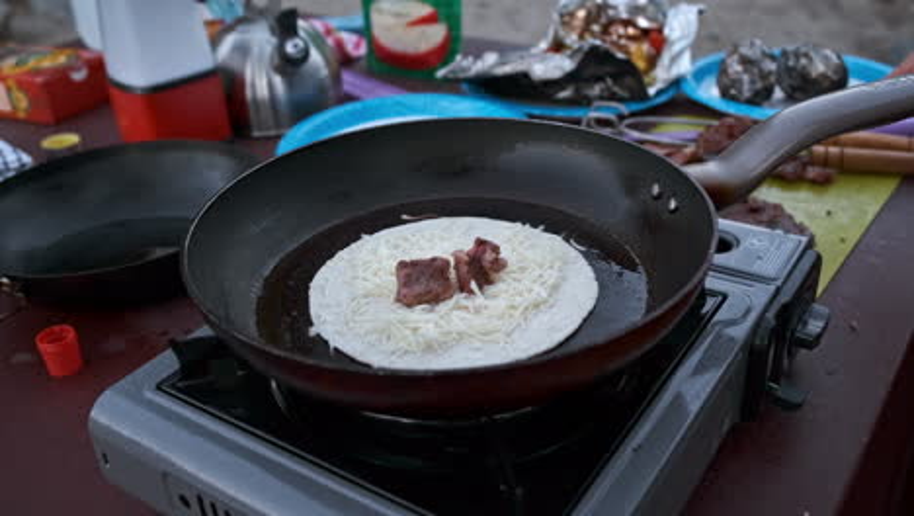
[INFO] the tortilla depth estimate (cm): 66.6
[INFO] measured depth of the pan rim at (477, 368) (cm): 52.1
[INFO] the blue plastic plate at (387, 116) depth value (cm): 98.9
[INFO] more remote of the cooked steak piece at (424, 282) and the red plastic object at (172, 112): red plastic object
